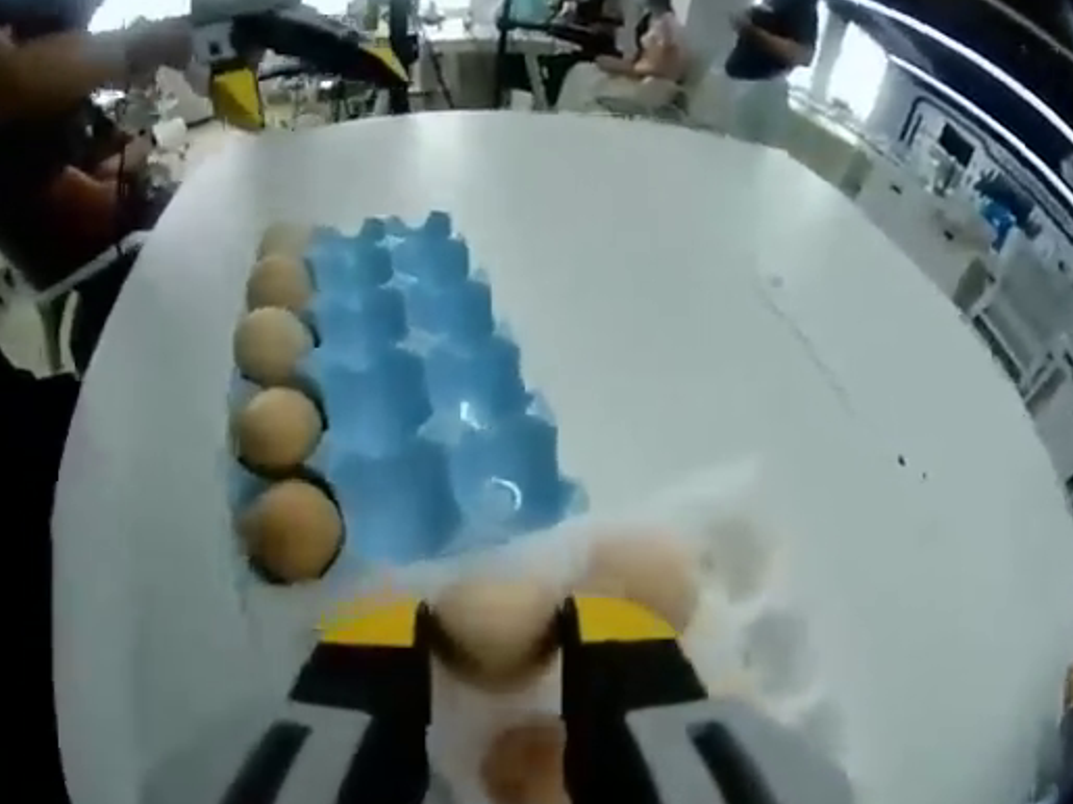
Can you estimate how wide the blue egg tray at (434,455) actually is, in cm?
Probably around 9.5 cm.
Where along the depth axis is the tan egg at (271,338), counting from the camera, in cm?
The tan egg at (271,338) sits about 18.2 cm away.
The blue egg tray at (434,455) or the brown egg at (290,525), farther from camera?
That would be the blue egg tray.
